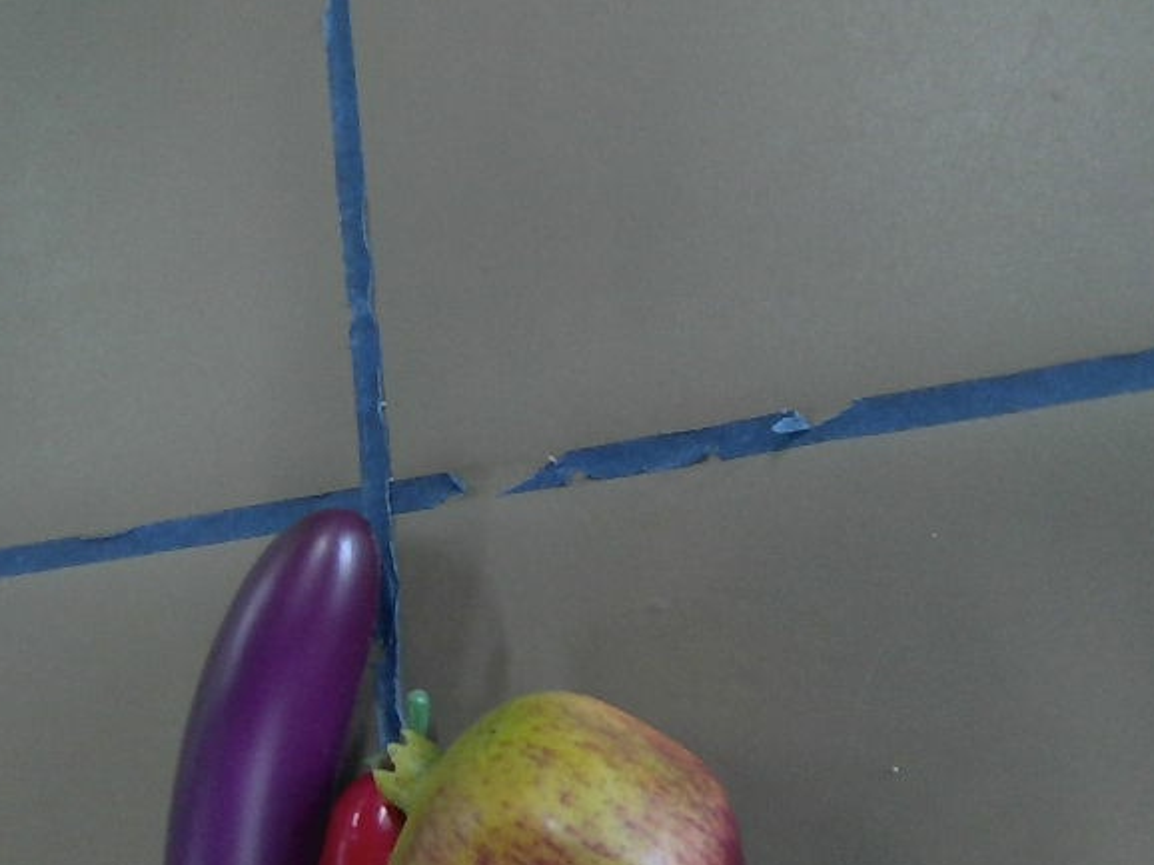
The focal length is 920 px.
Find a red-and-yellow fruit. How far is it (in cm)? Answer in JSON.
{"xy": [564, 822], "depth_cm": 18.1}
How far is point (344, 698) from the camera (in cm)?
25.2
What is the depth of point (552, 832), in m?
0.180
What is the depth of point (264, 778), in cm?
23.9
